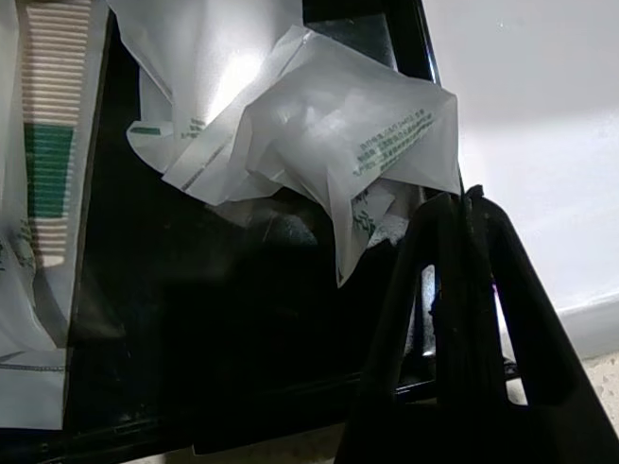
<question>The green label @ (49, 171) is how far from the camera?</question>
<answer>20.1 cm.</answer>
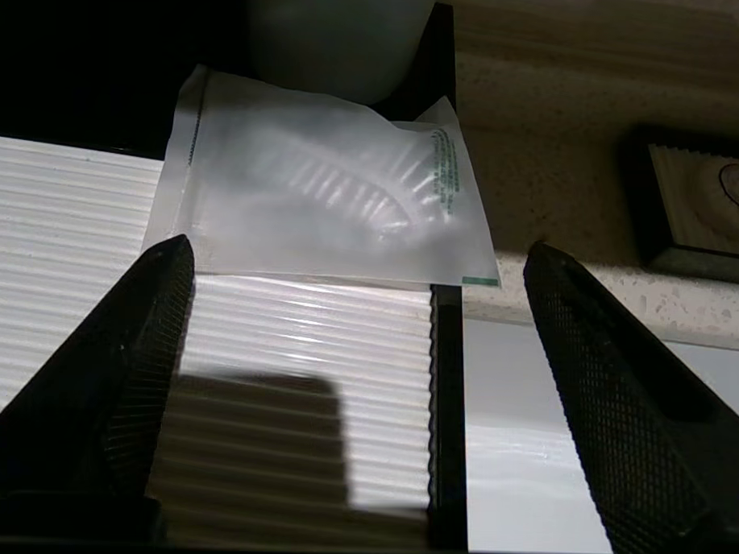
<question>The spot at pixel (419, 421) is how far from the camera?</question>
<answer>14.3 cm.</answer>
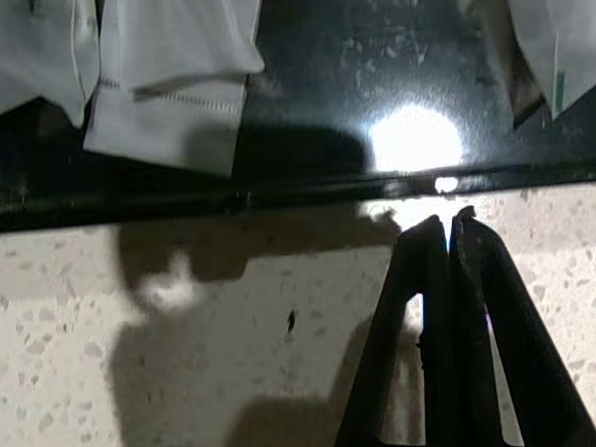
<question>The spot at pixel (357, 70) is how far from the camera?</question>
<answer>19.5 cm.</answer>
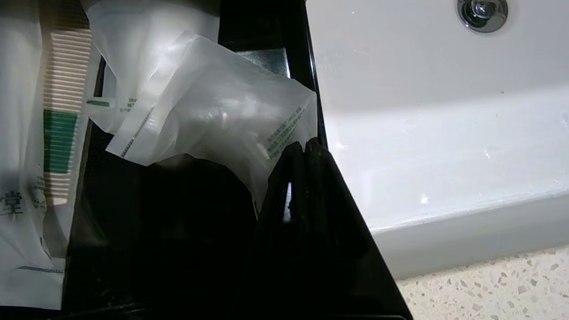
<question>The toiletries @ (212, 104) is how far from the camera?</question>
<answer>14.6 cm.</answer>
